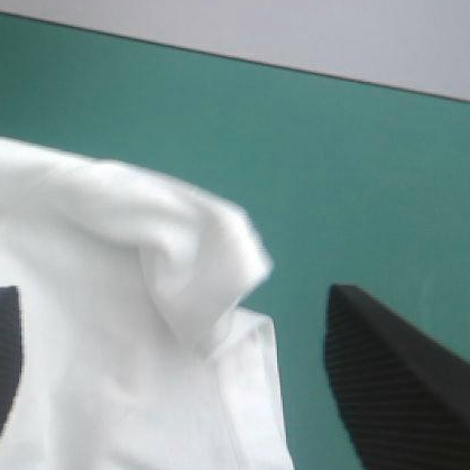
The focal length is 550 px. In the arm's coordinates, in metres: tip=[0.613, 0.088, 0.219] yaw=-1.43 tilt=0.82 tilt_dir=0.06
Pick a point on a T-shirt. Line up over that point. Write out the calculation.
T-shirt: at (148, 376)
Spot straight below the gripper: (133, 387)
Offset right in the image ≈ 0.007 m
Offset up in the image ≈ 0.005 m
Image right, in the arm's axes = (cos(yaw), sin(yaw)) = (cos(-1.43), sin(-1.43)) = (0.140, -0.990)
Image up, in the arm's axes = (-sin(yaw), cos(yaw)) = (0.990, 0.140)
Move = offset right × image right + offset up × image up = 0.007 × (0.140, -0.990) + 0.005 × (0.990, 0.140) = (0.006, -0.006) m
New position = tip + move = (0.613, 0.088) + (0.006, -0.006) = (0.619, 0.082) m
Distance to move = √(0.006² + (-0.006)²) = 0.008 m
Lined up before moving (within 0.02 m)? 0.008 < 0.02, so yes
